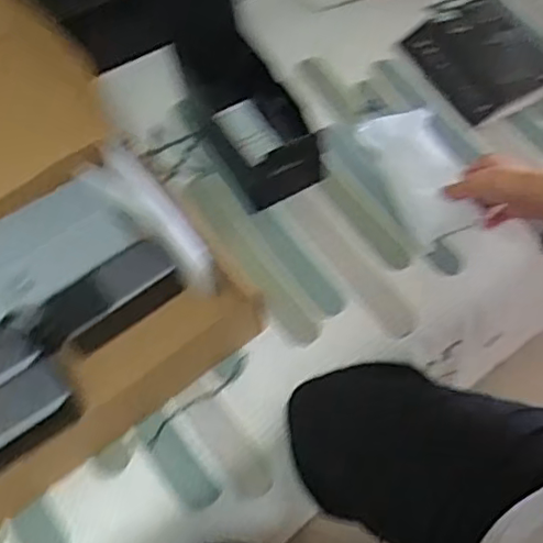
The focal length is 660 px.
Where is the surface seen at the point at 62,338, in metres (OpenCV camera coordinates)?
(-0.201, 0.064, 0.678)

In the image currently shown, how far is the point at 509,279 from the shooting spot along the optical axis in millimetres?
728

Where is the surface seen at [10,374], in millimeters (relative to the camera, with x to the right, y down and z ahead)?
(-244, 96, 666)

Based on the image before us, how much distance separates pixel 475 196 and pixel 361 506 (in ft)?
1.09

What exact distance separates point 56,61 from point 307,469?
0.53 m

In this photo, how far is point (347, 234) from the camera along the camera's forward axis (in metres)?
0.76

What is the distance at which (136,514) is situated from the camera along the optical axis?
2.102ft

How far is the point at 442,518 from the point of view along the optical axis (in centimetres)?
58.0

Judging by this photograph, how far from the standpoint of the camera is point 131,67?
926 millimetres

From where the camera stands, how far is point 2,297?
2.266ft

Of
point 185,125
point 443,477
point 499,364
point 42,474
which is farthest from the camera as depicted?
point 499,364

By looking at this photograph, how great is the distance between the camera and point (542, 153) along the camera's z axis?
0.80 m

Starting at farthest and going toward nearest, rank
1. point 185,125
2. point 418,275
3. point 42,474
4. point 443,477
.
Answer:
point 185,125, point 418,275, point 42,474, point 443,477

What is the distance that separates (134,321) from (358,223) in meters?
0.27

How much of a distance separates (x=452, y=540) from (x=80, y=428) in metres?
0.36

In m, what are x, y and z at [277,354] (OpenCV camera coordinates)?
(0.008, 0.085, 0.692)

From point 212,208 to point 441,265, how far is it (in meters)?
0.27

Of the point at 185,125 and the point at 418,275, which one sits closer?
the point at 418,275

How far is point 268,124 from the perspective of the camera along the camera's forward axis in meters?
0.84

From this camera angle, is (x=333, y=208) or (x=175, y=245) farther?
(x=333, y=208)

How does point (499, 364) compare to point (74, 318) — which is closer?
point (74, 318)

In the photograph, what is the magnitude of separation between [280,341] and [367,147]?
258mm

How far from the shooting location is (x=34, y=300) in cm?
69.8
